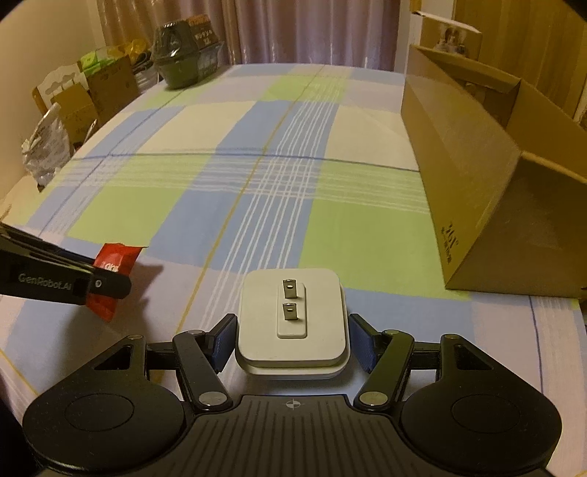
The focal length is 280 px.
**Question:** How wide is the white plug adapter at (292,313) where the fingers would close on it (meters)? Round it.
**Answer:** Best guess: 0.05 meters.

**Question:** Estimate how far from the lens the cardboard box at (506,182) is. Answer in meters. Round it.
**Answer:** About 0.11 meters.

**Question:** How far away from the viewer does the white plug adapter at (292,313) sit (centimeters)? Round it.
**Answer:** 12 centimeters, roughly.

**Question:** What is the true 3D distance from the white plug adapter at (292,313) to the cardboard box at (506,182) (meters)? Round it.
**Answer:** The distance is about 0.14 meters.

